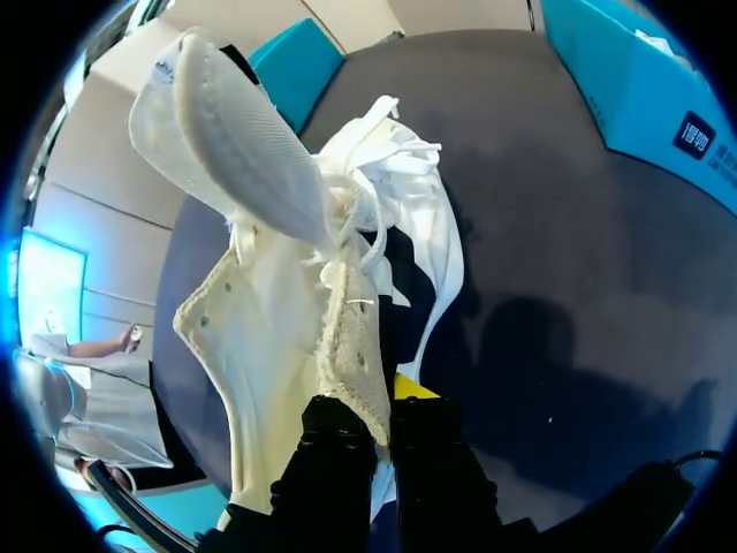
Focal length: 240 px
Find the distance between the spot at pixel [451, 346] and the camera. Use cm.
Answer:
17.1 cm
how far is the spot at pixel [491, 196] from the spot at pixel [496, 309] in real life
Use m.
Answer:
0.093 m
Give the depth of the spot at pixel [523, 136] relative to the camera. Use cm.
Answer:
17.4 cm
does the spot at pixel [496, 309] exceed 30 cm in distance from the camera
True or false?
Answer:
False
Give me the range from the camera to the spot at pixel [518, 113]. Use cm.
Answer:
17.9 cm
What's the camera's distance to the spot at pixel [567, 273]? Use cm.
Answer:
14.3 cm
